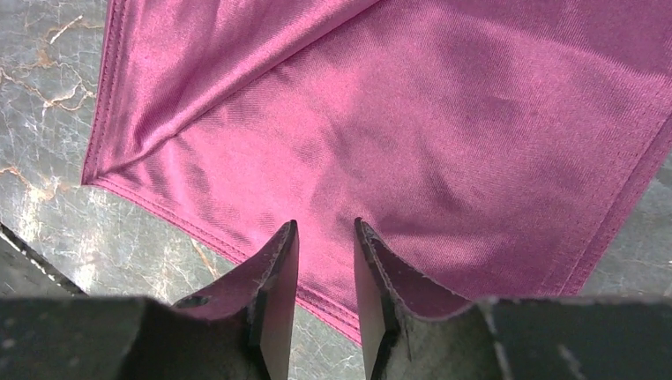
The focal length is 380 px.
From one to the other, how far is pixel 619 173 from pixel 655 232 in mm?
23

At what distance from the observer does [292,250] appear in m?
0.13

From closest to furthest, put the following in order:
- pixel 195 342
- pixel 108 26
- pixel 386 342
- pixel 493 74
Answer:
pixel 195 342, pixel 386 342, pixel 493 74, pixel 108 26

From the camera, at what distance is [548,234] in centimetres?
14.0

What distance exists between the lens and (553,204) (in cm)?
13.8

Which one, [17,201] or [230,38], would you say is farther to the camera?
[17,201]

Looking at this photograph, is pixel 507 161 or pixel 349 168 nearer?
pixel 507 161

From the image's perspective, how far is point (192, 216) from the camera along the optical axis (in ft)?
0.67

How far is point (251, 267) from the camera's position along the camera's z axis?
0.10m

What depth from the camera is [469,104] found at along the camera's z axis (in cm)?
14.3

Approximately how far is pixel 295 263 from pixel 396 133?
0.07 metres

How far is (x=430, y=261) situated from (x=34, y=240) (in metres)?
0.28

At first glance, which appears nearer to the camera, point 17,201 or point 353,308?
point 353,308

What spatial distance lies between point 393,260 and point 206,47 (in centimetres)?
14.1

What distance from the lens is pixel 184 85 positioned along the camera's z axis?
0.622 ft

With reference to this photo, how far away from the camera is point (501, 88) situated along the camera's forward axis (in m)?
0.14

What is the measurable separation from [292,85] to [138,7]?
0.10 meters

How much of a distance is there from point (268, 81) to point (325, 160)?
45mm

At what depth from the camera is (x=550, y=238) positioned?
0.459 ft

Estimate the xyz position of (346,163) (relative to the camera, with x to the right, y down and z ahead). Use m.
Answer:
(0.004, -0.011, 0.166)

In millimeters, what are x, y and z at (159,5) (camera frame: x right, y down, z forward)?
(-90, -93, 190)

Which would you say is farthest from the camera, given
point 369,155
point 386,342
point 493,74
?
point 369,155

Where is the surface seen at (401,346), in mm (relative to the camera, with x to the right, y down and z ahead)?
(11, 27, 66)
